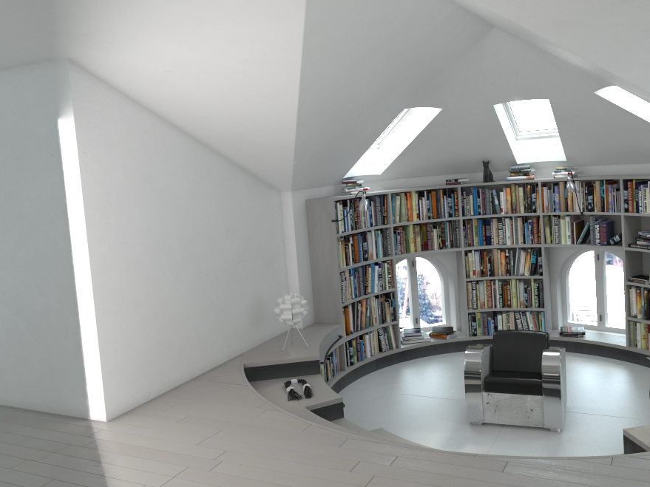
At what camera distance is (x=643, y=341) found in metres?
7.08

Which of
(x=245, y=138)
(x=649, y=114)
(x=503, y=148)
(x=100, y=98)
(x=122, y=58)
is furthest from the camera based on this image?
(x=503, y=148)

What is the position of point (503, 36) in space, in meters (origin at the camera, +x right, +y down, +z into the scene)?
(1.65, -1.91, 5.93)

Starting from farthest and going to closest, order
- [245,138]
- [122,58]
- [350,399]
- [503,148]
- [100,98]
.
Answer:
[503,148] → [350,399] → [245,138] → [100,98] → [122,58]

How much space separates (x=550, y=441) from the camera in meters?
5.50

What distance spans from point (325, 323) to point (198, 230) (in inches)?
82.1

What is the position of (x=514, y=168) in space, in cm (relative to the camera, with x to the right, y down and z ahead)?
(225, -90, 773)

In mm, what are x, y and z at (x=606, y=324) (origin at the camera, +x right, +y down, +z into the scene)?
(8261, 2359, 19196)

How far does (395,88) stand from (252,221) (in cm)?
191

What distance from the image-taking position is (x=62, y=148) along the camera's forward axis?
4.67m

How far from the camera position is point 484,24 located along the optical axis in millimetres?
5623

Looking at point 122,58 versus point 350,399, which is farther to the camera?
point 350,399

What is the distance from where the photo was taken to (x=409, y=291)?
626 inches

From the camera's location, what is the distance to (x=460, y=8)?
4.95m

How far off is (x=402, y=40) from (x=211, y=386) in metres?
3.14

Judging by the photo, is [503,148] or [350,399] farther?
[503,148]

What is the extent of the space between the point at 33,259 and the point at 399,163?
13.9 feet

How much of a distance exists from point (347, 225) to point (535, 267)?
2.39 m

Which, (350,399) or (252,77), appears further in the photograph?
(350,399)

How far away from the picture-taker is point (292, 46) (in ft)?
13.1

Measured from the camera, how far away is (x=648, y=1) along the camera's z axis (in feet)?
10.4

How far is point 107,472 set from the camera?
403 centimetres

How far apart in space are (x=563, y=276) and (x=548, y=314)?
22.7 inches
